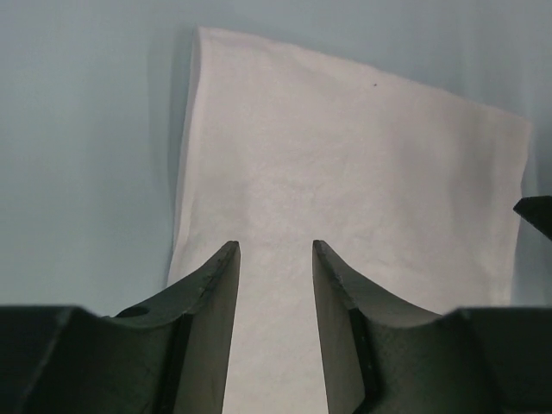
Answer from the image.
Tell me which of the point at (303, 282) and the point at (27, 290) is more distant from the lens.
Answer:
point at (303, 282)
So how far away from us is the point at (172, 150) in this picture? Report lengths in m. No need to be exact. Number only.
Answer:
0.26
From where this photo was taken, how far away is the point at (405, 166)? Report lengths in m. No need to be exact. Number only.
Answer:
0.33
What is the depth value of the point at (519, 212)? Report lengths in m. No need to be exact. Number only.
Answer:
0.28
